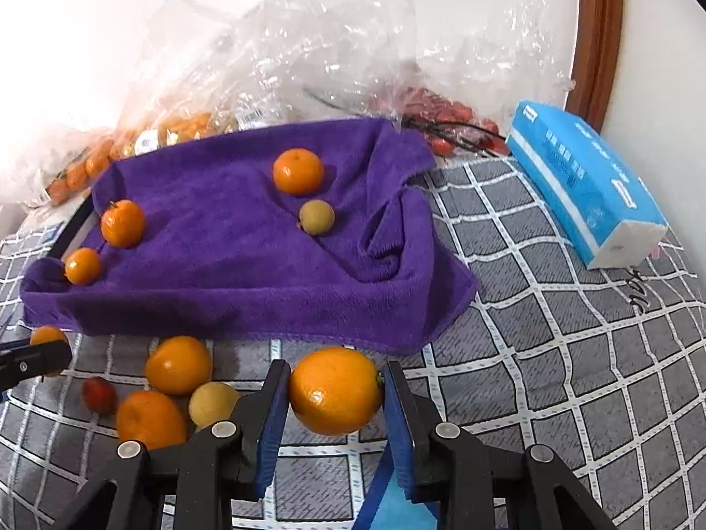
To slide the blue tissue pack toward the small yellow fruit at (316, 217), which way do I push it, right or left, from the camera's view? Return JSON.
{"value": "left"}
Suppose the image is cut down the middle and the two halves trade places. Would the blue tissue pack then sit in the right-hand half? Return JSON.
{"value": "no"}
